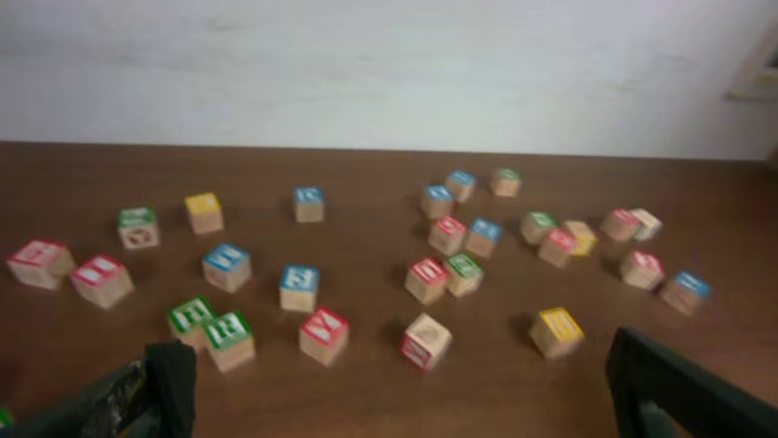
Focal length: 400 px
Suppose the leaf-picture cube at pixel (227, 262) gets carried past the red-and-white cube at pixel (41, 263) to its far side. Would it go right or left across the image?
left
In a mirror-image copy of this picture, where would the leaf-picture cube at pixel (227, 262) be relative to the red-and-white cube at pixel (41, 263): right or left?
left
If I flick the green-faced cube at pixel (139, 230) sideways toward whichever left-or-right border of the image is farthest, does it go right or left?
right
